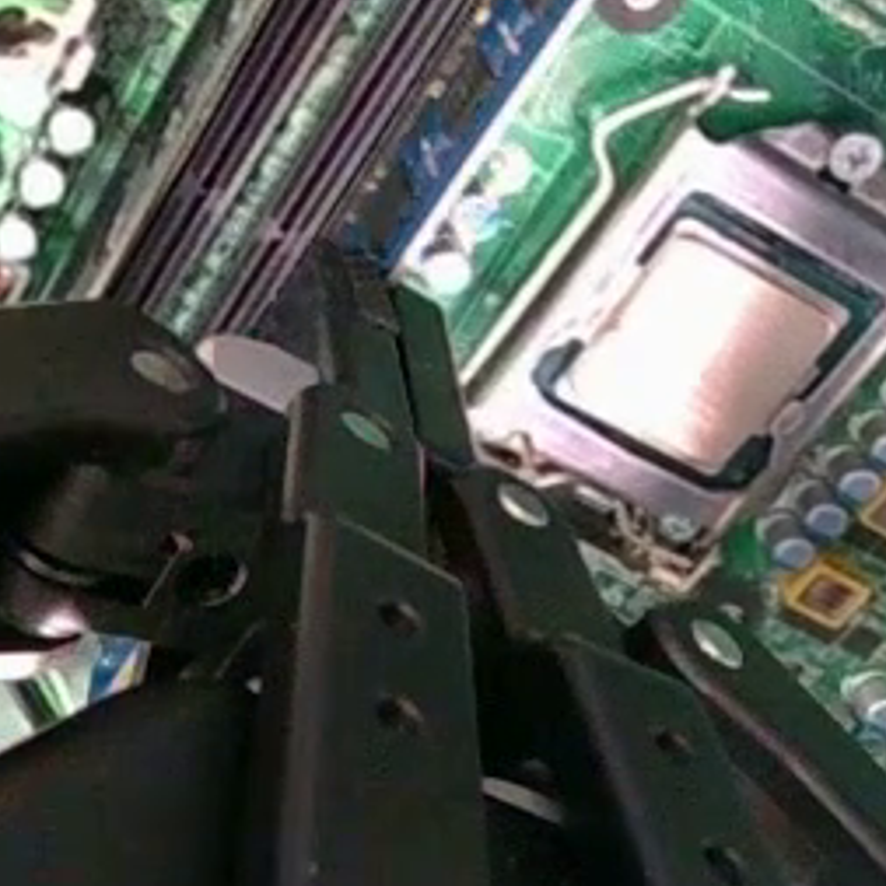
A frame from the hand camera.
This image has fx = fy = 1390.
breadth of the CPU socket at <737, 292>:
57 mm
